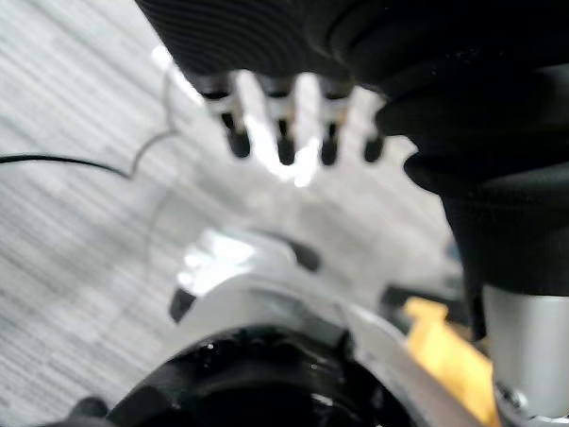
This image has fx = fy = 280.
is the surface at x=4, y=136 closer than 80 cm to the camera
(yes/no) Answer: Yes
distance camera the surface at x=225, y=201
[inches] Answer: About 22 in
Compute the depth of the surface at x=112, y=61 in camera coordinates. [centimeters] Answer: About 55 cm
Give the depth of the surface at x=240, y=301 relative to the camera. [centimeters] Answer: About 21 cm
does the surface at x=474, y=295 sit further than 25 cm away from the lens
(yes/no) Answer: No
